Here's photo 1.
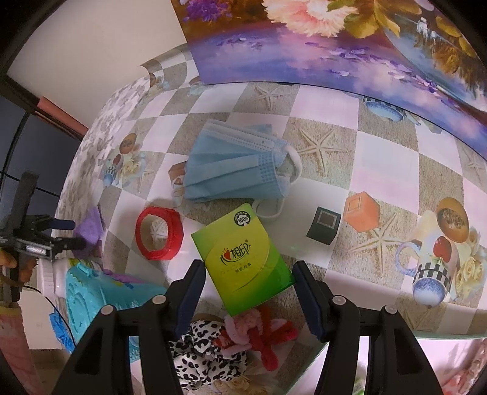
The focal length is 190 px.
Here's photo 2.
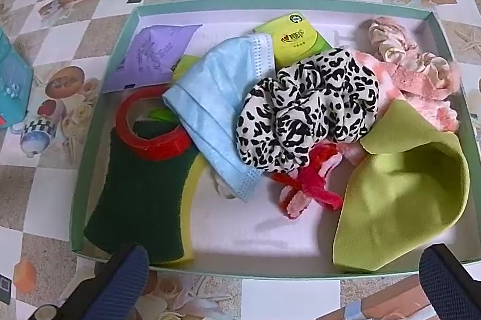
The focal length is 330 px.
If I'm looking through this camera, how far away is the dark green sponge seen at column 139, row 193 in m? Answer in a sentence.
The distance from the camera to the dark green sponge seen at column 139, row 193 comes out to 0.197 m.

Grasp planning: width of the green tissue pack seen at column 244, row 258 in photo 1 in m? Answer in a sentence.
The green tissue pack seen at column 244, row 258 in photo 1 measures 0.044 m across.

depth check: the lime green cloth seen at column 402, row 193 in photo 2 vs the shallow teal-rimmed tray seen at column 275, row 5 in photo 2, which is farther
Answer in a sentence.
Comparing how far the lime green cloth seen at column 402, row 193 in photo 2 and the shallow teal-rimmed tray seen at column 275, row 5 in photo 2 are from the camera, the farther is the shallow teal-rimmed tray.

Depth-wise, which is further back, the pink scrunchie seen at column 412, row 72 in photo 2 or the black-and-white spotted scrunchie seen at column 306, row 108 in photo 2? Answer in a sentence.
Checking the pink scrunchie seen at column 412, row 72 in photo 2 against the black-and-white spotted scrunchie seen at column 306, row 108 in photo 2, the farther from the camera turns out to be the pink scrunchie.

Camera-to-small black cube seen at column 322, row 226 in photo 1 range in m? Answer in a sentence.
The camera is separated from the small black cube seen at column 322, row 226 in photo 1 by 0.131 m.

